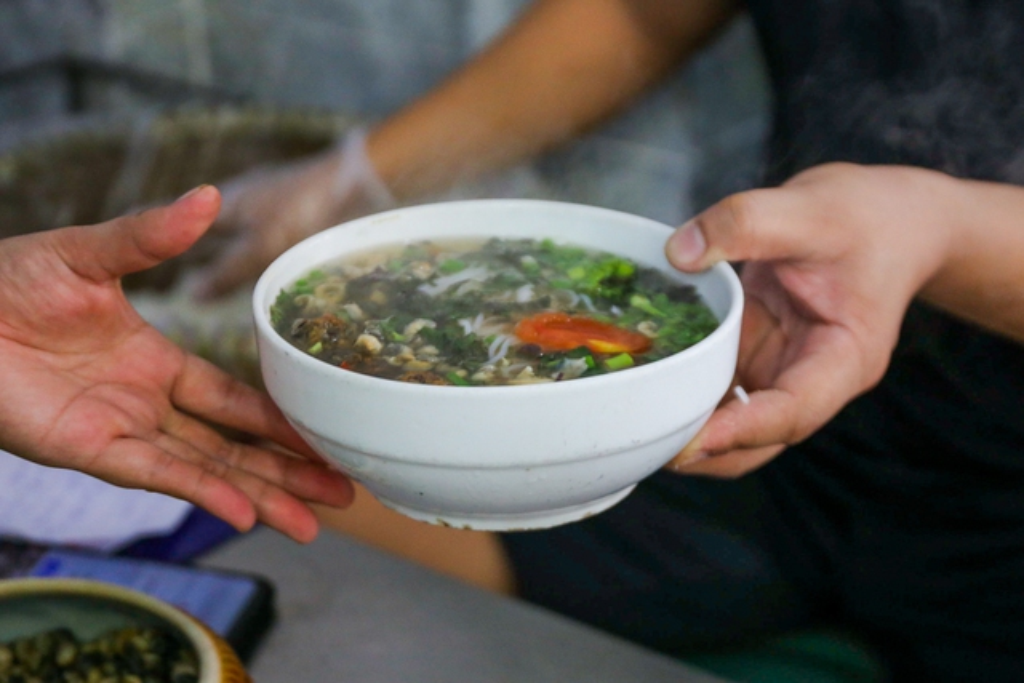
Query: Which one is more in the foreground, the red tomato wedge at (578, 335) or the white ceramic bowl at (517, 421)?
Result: The white ceramic bowl, by the look of it.
